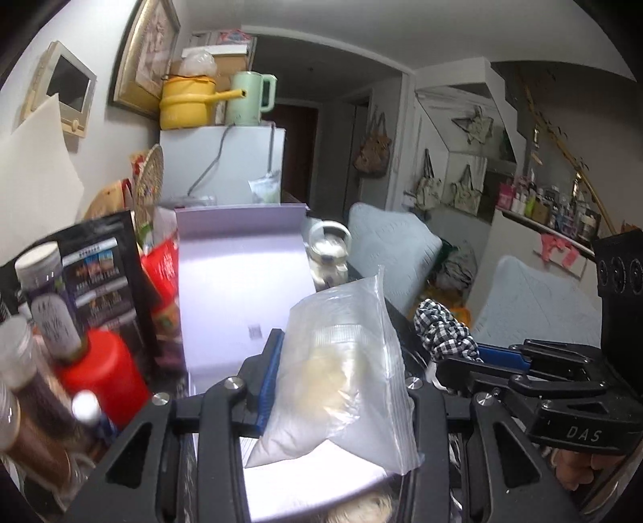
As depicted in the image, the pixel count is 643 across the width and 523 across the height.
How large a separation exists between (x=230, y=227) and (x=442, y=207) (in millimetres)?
2275

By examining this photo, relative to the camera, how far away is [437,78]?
49.68 inches

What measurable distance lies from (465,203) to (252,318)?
2.524 metres

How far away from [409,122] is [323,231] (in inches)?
68.33

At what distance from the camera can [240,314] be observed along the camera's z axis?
353 mm

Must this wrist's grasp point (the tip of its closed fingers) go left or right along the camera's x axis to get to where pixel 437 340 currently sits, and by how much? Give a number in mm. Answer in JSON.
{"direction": "right", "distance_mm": 71}

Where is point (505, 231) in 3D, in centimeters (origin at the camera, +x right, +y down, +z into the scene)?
(127.4, -27.8, 133.1)

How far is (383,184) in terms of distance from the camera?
2043 mm

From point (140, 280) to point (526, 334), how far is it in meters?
0.817

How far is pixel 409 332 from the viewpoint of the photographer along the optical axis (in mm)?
533

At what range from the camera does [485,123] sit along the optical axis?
1.810m

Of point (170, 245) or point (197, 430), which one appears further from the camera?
point (170, 245)

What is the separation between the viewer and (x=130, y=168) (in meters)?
0.606

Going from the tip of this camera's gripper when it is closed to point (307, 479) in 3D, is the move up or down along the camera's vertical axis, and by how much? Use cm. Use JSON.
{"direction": "down", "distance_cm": 22.0}

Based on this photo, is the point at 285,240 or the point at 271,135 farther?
the point at 271,135

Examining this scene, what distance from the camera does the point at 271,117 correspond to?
10.402 ft

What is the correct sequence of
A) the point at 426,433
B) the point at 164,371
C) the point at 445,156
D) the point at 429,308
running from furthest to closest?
the point at 445,156 > the point at 164,371 > the point at 429,308 > the point at 426,433

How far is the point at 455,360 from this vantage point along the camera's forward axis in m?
0.113

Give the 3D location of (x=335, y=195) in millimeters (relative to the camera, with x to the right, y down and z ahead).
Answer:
(219, -1062, 3329)

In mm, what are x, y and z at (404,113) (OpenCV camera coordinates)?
(687, -1284, 1615)

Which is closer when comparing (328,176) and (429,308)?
(429,308)

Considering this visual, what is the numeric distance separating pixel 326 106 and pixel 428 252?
358.7 cm

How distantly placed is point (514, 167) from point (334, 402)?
7.215 ft

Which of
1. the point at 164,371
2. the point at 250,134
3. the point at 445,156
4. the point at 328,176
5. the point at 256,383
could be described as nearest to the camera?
the point at 256,383

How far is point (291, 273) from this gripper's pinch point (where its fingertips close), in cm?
28.6

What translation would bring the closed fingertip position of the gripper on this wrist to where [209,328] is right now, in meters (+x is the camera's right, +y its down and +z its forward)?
(-0.162, 0.047, 0.198)

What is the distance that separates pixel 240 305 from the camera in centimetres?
35.9
